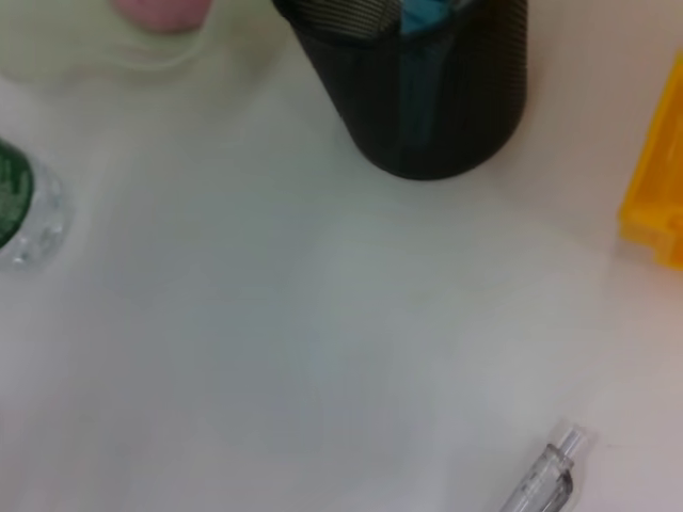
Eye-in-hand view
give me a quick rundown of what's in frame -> A pale tabletop with a black mesh cup, part of a clear pen, a yellow plastic item, a green-topped clear object and something pink, most of them cut off by the frame.
So how far away from us is the spot at pixel 345,342 in this picture? A rough figure will do. Use a full sentence. -> The distance between the lens and the spot at pixel 345,342 is 10 inches.
I'm trying to tell which is farther from the camera, the spot at pixel 632,25 or the holder at 426,96. Use a full sentence. -> Of the spot at pixel 632,25 and the holder at 426,96, the more distant from the viewpoint is the spot at pixel 632,25.
Which object lies further away from the lens, the spot at pixel 310,383 or the spot at pixel 267,84? Use a full sentence. -> Of the two, the spot at pixel 310,383 and the spot at pixel 267,84, the farther is the spot at pixel 267,84.
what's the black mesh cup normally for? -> It's normally used to hold pens and other desk supplies.
How far back from the lens is the spot at pixel 18,287? A rough figure will do. Use a full sentence. -> Measured from the camera, the spot at pixel 18,287 is 12 inches away.
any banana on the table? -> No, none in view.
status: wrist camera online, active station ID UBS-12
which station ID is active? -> UBS-12
